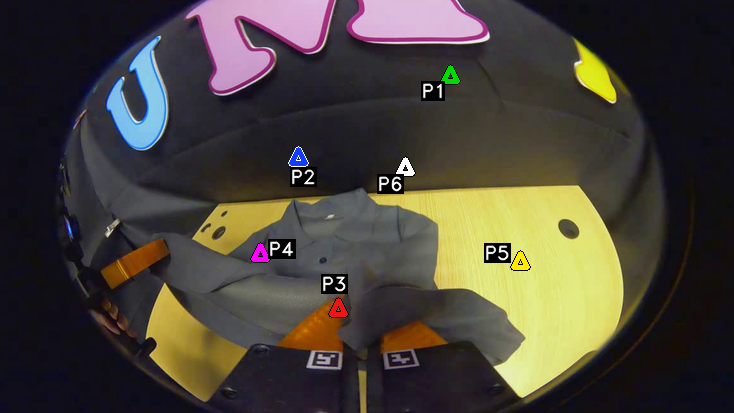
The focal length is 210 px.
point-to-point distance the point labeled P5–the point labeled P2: 0.421 m
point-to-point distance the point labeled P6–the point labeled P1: 0.197 m
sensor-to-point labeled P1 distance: 0.189 m
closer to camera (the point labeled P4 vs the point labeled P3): The point labeled P3
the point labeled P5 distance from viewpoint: 0.239 m
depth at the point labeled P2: 0.341 m
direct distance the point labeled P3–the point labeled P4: 0.323 m
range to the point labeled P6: 0.352 m
